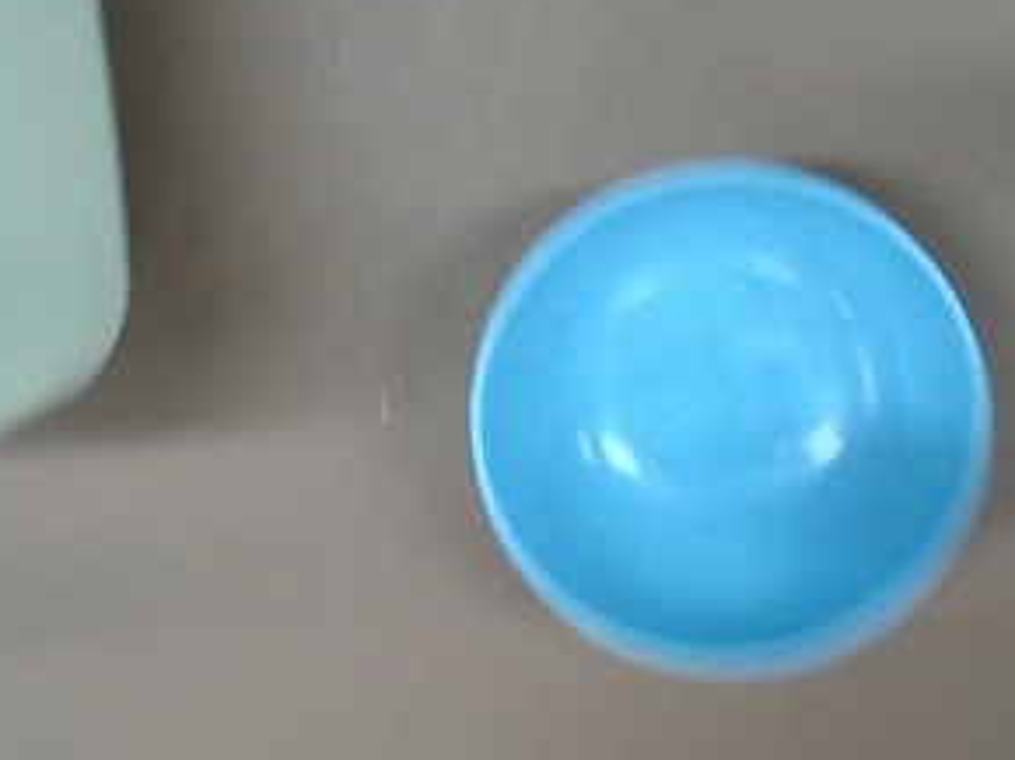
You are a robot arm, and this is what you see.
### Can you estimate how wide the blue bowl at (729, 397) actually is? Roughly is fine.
Just about 14 centimetres.

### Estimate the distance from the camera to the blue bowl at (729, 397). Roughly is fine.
About 38 centimetres from the camera.

